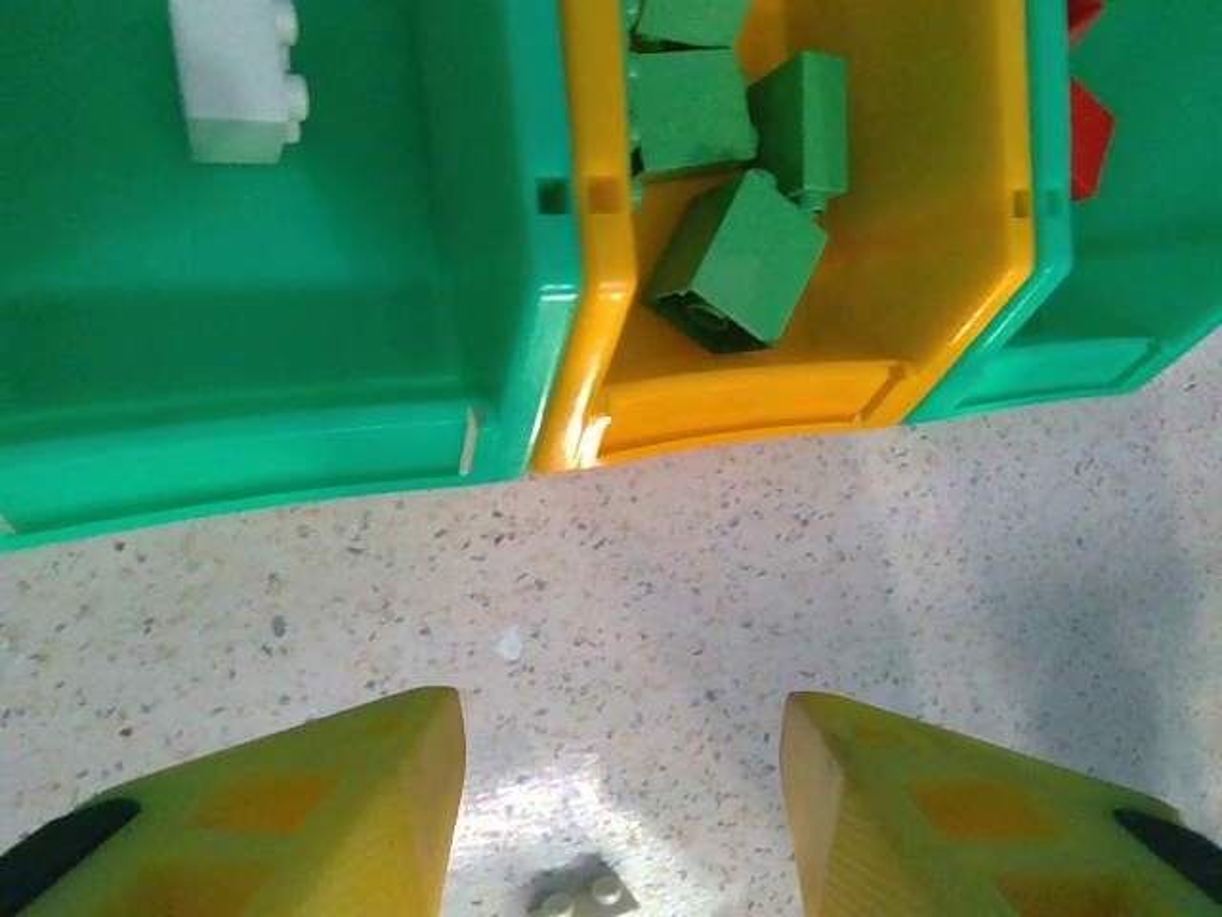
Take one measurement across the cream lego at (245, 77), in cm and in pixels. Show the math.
True size ≈ 2.2 cm
Opposite edges: (180, 88), (291, 71)
Apparent size = sqrt((291 - 180)^2 + (88 - 71)^2) = 112 px
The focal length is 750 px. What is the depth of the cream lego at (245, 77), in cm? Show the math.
Depth = focal length * true size / apparent size = 750 * 2.2 / 112 = 14.7 cm
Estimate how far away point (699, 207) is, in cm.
21.6
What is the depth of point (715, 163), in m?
0.21
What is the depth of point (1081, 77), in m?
0.27
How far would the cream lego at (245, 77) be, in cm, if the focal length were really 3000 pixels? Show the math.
Depth = focal length * true size / apparent size = 3000 * 2.2 / 112 = 58.9 cm
